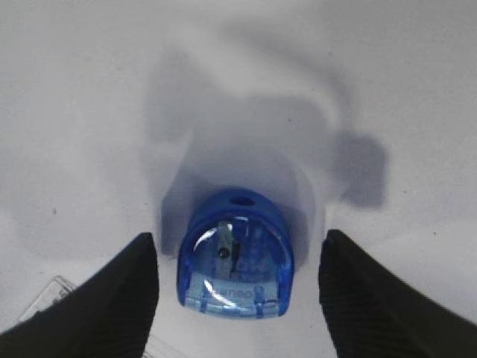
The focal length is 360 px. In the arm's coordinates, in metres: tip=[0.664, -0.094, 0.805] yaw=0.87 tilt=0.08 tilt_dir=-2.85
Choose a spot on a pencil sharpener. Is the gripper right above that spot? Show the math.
Pencil sharpener: pixel (235, 253)
Going straight down, the gripper lands at: (236, 241)
Gap right in the picture ≈ 0.001 m
Gap up in the picture ≈ 0.001 m
Picture right, in the arm's axes = (cos(yaw), sin(yaw)) = (cos(0.87), sin(0.87)) = (0.645, 0.764)
Picture up, in the arm's axes = (-sin(yaw), cos(yaw)) = (-0.764, 0.645)
Move = gap right × picture right + gap up × picture up = 0.001 × (0.645, 0.764) + 0.001 × (-0.764, 0.645) = (0.000, 0.001) m
Target = tip + move = (0.664, -0.094) + (0.000, 0.001) = (0.664, -0.093) m
Distance to move = √(0.000² + 0.001²) = 0.001 m
Lined up (within 0.02 m)? 0.001 < 0.02, so yes
